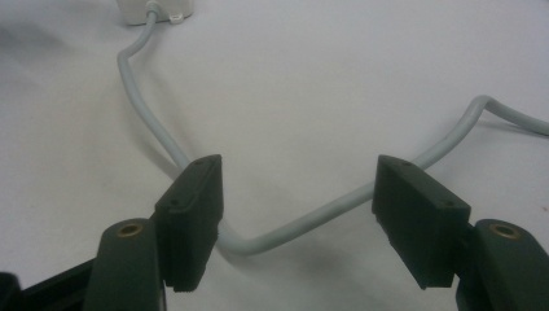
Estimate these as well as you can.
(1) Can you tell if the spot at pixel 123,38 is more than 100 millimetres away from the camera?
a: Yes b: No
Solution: a
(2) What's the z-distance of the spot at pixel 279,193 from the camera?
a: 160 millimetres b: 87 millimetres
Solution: a
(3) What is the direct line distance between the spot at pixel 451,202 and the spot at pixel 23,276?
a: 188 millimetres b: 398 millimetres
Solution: a
